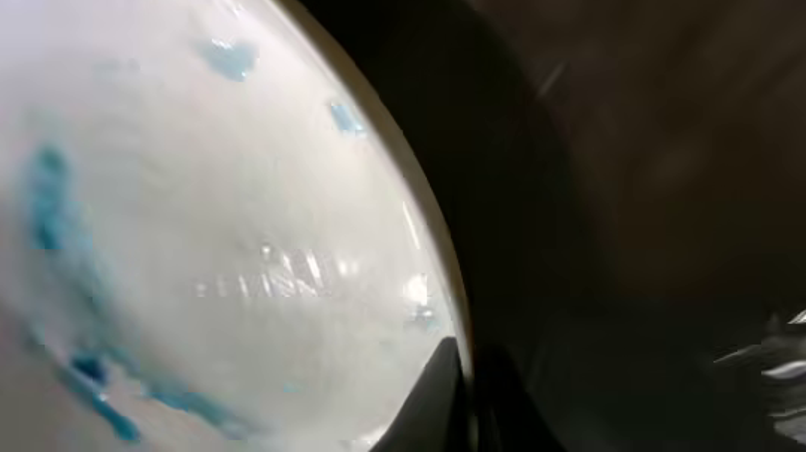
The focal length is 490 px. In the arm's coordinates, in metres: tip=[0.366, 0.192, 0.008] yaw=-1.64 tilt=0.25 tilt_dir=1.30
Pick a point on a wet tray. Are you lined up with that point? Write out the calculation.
Wet tray: pixel (714, 139)
Going straight down, the gripper lands at: (488, 308)
Gap right in the picture ≈ 0.040 m
Gap up in the picture ≈ 0.043 m
Picture right, in the arm's axes = (cos(yaw), sin(yaw)) = (cos(-1.64), sin(-1.64)) = (-0.069, -0.998)
Picture up, in the arm's axes = (-sin(yaw), cos(yaw)) = (0.998, -0.069)
Move = gap right · picture right + gap up · picture up = 0.040 · (-0.069, -0.998) + 0.043 · (0.998, -0.069) = (0.040, -0.043) m
Goal = tip + move = (0.366, 0.192) + (0.040, -0.043) = (0.406, 0.149) m
Distance to move = √(0.040² + (-0.043)²) = 0.059 m
Lined up (within 0.02 m)? 0.059 ≥ 0.02, so no
